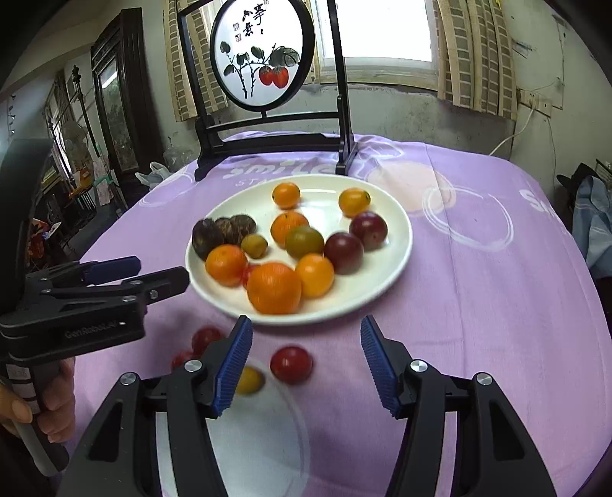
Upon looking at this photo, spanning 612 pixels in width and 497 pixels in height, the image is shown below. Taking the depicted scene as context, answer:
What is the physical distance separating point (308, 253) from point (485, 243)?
0.22 metres

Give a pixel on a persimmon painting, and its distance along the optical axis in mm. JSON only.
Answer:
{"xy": [275, 76], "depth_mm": 337}

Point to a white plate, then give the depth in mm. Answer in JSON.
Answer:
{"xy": [397, 229], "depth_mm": 249}

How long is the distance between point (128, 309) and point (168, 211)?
384mm

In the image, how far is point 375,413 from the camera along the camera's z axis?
0.468 feet

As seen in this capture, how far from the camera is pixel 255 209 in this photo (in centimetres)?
34.0

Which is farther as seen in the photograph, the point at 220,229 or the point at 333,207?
the point at 333,207

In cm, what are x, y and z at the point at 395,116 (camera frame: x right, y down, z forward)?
(38.3, -62.2, 83.2)

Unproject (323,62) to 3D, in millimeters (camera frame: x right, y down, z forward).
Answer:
(74, -879, 770)

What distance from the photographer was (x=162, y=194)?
0.45m

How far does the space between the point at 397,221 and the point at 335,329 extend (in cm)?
14.2

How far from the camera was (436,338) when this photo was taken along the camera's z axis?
0.17m

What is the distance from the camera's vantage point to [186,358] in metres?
0.17

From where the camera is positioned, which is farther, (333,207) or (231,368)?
(333,207)

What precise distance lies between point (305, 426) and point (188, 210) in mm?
386

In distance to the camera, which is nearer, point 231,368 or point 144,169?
point 231,368

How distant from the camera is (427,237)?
260mm

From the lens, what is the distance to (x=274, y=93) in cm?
36.6

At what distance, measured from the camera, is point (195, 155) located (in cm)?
129.9
